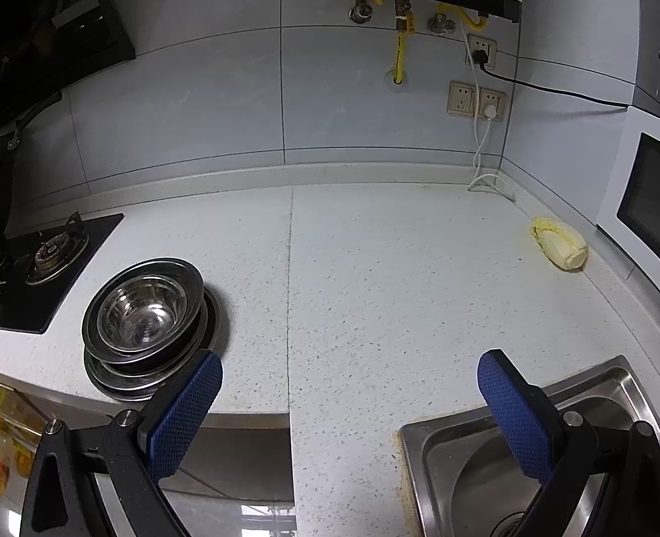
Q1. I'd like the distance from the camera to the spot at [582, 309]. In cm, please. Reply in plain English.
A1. The depth of the spot at [582, 309] is 38.7 centimeters.

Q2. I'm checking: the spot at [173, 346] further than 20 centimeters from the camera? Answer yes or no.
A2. Yes

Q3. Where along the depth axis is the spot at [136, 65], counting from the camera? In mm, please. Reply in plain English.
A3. The spot at [136, 65] appears at a camera distance of 482 millimeters.

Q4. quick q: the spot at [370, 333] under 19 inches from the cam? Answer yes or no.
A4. Yes

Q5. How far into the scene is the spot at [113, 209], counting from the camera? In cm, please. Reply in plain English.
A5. The spot at [113, 209] appears at a camera distance of 68.5 centimeters.

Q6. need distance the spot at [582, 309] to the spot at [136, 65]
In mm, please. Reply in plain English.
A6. As the crow flies, the spot at [582, 309] to the spot at [136, 65] is 1076 millimeters.

